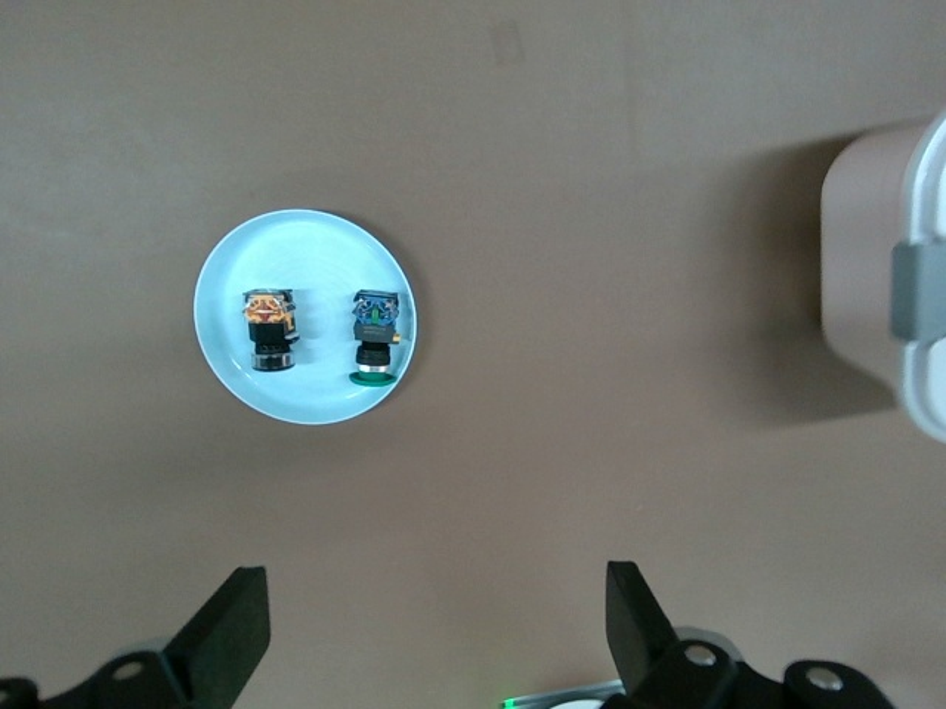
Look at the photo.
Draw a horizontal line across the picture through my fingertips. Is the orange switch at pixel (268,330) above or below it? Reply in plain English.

In the picture, the orange switch at pixel (268,330) is above the fingertips.

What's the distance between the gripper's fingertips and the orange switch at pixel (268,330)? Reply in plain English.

approx 358 mm

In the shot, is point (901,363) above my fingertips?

yes

